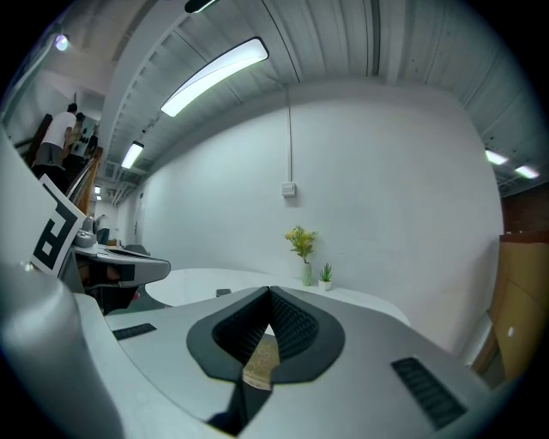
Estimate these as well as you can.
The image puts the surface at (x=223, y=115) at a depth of 1.39 m.
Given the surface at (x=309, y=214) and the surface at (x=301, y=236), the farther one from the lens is the surface at (x=309, y=214).
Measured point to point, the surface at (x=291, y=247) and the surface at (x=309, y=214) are 0.26 m apart.
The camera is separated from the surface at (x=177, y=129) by 1.45 m.
